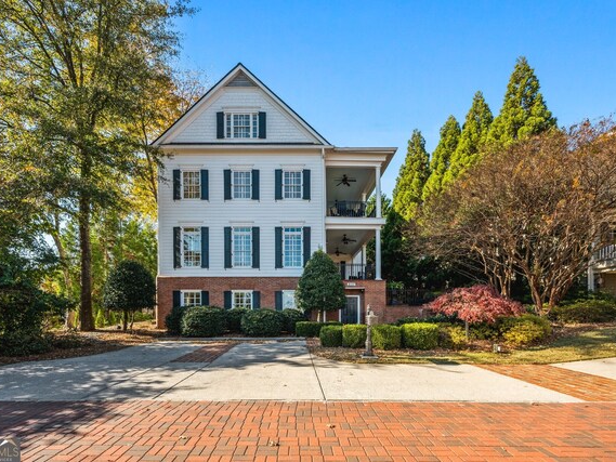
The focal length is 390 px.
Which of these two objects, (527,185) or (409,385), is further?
(527,185)

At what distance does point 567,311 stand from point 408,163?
18.9 meters

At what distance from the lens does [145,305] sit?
17.0 meters

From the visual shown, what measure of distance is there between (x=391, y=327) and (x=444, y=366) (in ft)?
8.63

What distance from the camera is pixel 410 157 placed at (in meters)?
33.2

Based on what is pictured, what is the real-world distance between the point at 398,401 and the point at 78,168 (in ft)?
50.8

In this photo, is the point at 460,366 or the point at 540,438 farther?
the point at 460,366

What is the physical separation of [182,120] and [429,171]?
20.5 metres

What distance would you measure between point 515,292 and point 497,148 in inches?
324

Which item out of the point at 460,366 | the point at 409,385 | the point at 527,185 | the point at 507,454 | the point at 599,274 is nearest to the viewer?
the point at 507,454

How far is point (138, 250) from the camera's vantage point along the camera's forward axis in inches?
1250

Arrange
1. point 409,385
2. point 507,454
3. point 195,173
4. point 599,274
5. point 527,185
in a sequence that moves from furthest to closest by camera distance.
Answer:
point 599,274 → point 195,173 → point 527,185 → point 409,385 → point 507,454

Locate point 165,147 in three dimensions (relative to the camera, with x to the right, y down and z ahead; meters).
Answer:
(-7.23, -4.21, 19.45)

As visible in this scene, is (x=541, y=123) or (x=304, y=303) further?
(x=541, y=123)

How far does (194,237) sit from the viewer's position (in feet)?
64.4

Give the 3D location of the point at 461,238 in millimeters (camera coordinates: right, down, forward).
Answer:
(7115, 352, 18231)

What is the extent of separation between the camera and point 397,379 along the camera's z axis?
7947 millimetres

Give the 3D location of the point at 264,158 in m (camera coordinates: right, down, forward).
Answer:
(-2.24, -3.72, 19.90)

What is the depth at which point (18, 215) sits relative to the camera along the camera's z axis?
38.3ft

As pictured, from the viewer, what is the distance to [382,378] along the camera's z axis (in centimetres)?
804

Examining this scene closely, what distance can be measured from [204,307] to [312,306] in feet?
15.1

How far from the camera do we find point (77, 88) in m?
15.2

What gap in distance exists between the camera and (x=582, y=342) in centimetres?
1282
